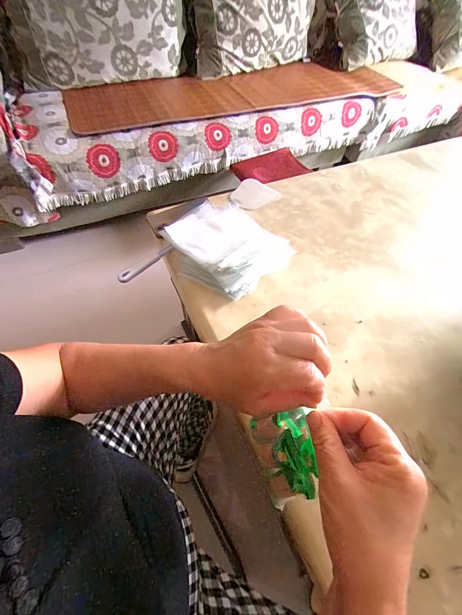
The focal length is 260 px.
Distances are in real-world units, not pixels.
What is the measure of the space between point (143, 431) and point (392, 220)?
75.5cm

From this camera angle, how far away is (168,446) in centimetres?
45.2

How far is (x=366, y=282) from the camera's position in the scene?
56.0 centimetres

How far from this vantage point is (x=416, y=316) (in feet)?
1.704

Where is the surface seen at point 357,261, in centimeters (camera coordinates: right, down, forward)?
(28.7, -10.5, 59.3)

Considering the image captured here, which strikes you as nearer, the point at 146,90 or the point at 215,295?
the point at 215,295

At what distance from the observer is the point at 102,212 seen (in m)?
1.096

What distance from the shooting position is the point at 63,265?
120.7 centimetres

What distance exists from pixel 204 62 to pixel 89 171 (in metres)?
0.671

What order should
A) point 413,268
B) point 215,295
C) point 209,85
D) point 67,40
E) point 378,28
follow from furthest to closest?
point 378,28 > point 209,85 > point 67,40 > point 413,268 > point 215,295

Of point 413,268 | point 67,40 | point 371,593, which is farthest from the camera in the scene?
point 67,40

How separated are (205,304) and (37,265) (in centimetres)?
107.8

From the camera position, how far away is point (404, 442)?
1.278 ft

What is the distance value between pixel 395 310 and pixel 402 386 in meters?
0.154

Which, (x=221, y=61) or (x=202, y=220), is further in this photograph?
(x=221, y=61)

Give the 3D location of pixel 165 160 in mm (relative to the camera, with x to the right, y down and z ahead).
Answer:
(-263, -593, 1057)

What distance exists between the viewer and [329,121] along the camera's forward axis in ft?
4.063

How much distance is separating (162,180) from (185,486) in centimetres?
111.0

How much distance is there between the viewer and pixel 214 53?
3.535 feet

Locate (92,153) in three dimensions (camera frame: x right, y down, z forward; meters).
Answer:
(-0.488, -0.541, 0.921)

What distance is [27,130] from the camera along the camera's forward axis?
916 millimetres

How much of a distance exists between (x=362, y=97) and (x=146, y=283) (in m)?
1.340

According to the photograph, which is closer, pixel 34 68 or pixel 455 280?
pixel 455 280
